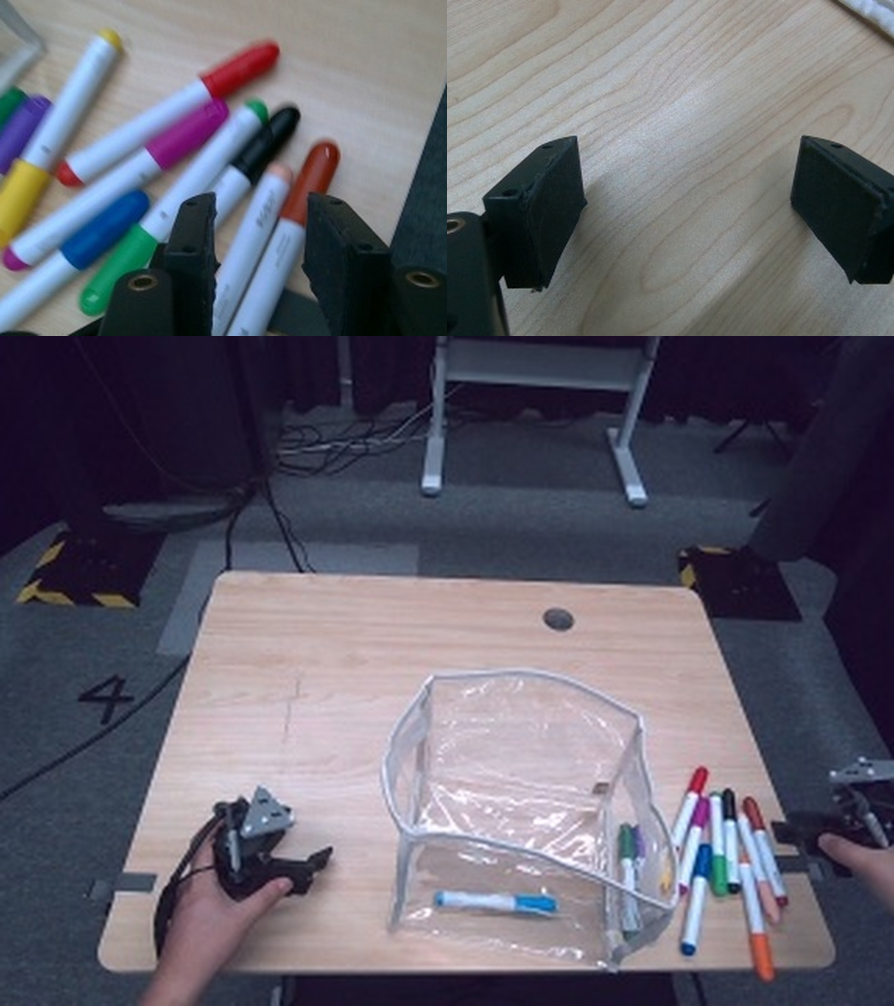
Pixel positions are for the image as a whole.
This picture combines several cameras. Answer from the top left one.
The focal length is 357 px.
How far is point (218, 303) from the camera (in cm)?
16.4
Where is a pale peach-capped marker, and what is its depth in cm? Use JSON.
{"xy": [252, 238], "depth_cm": 17.0}
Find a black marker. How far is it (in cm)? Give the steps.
Location: (256, 154)
Endpoints: (241, 152), (262, 171)
Size in pixels = √((262 − 241)² + (171 − 152)²) = 28 px
Real size ≈ 1.4 cm
Distance = focal length × real size / size in pixels = 357 × 1.4 / 28 = 17.8 cm
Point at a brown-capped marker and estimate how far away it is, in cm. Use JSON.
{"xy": [283, 246], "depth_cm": 16.8}
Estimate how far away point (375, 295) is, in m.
0.072
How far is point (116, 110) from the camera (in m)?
0.205
